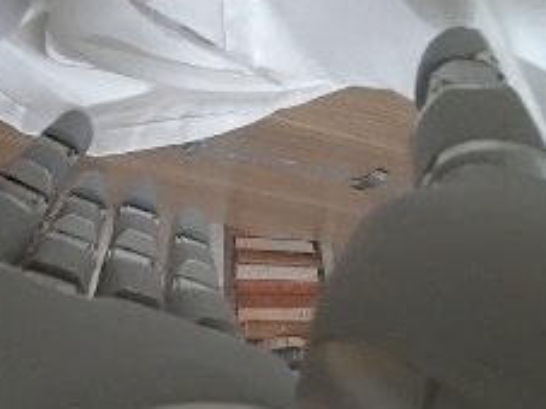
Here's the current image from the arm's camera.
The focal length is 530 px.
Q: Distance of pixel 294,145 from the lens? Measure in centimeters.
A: 41.7
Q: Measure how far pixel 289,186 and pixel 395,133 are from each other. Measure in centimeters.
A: 16.2
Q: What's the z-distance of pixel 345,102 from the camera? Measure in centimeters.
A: 34.0
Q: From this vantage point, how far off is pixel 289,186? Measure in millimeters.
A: 528
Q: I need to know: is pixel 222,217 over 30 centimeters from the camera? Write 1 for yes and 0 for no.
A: 1
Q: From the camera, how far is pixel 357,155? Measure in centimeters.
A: 43.4
